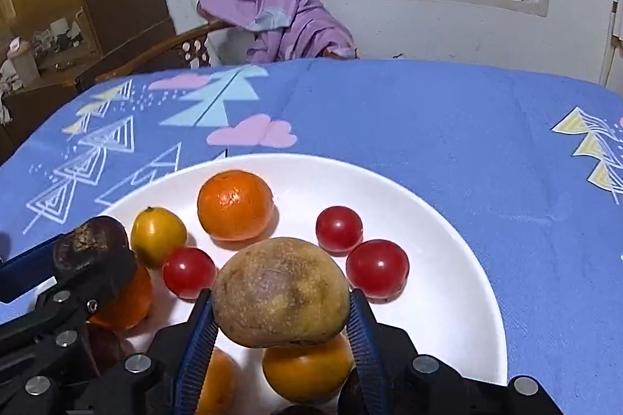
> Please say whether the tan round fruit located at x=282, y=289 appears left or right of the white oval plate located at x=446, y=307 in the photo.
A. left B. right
A.
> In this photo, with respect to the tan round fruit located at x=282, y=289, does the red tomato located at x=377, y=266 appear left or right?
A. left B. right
B.
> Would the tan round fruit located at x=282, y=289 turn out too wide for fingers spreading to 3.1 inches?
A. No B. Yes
A.
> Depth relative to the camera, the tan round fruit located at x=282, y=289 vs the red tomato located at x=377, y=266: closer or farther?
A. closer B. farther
A.
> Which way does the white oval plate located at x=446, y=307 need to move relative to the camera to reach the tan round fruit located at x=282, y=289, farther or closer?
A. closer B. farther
A.
